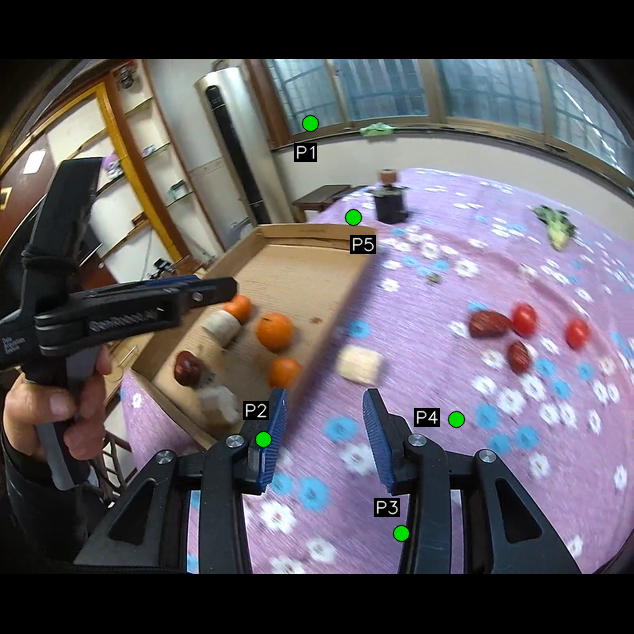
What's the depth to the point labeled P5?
39.5 cm
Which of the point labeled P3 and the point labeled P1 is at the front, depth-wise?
the point labeled P3
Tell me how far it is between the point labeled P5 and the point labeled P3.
43.6 cm
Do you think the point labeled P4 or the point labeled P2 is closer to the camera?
the point labeled P2
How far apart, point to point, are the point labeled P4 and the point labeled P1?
219.0 cm
